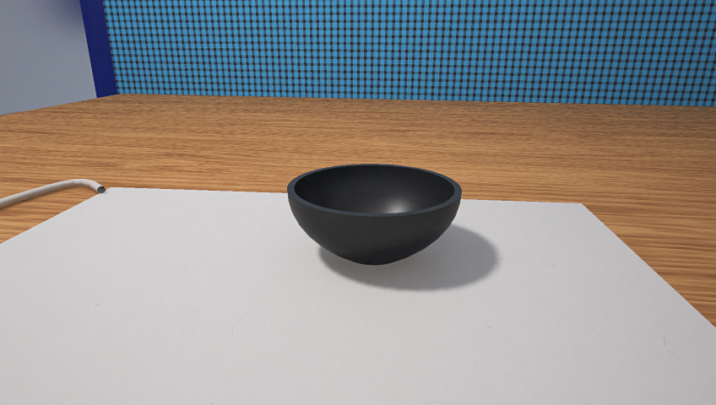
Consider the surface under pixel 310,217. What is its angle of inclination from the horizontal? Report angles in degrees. 81°
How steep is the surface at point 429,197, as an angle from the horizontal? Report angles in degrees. 67°
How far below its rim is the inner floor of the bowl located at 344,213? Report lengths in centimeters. 3.5 cm
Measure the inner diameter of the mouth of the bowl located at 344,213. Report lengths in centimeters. 8.4 cm
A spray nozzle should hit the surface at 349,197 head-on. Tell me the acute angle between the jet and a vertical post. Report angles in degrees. 57°
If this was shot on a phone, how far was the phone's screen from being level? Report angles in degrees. 71°
